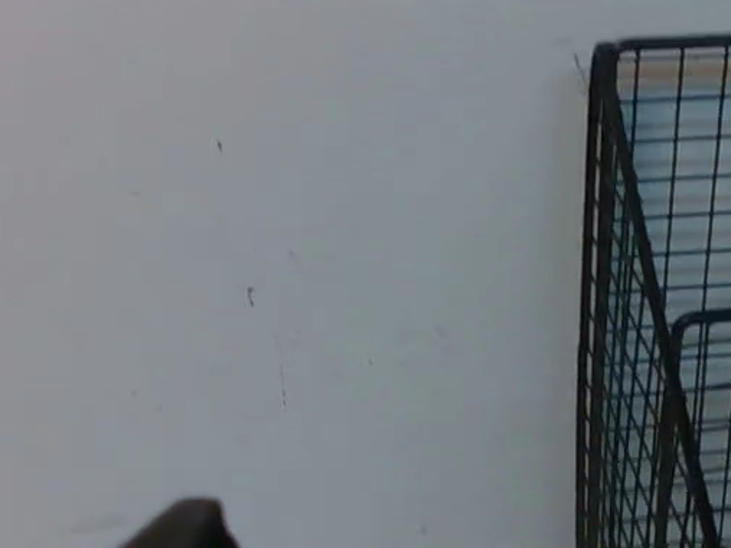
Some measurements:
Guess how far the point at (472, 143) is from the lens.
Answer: The point at (472, 143) sits about 37.0 centimeters away.
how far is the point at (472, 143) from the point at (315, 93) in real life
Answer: Roughly 4.8 centimeters.
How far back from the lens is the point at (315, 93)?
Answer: About 35.5 centimeters from the camera.
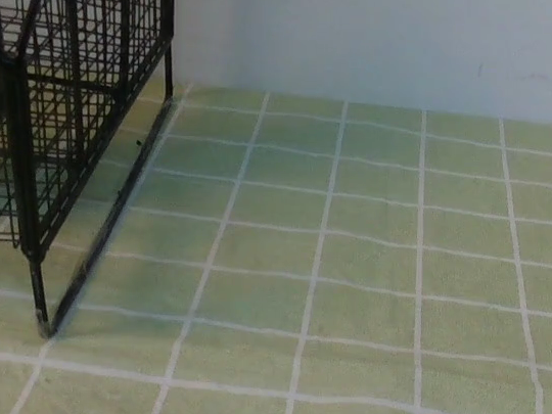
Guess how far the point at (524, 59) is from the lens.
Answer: The point at (524, 59) sits about 55.6 centimeters away.
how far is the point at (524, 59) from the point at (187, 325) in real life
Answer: Roughly 28.7 centimeters.
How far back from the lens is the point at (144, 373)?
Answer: About 35.8 centimeters from the camera.
